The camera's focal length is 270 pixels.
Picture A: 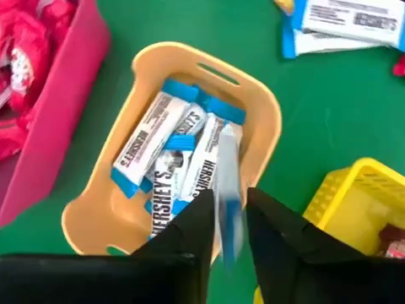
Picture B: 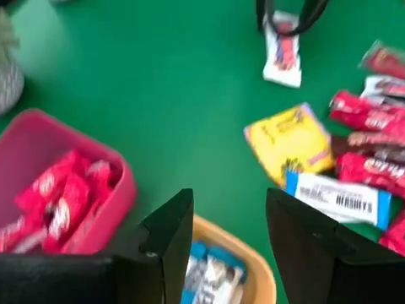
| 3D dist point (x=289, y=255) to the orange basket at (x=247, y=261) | 0.150 m |
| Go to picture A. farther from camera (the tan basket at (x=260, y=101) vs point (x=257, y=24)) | Point (x=257, y=24) |
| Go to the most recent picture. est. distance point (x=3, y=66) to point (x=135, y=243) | 0.326 m |
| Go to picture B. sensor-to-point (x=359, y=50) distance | 0.328 m |
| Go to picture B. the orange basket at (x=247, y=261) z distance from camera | 0.219 m |
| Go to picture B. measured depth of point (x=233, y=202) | 0.273 m |
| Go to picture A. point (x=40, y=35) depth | 0.196 m |
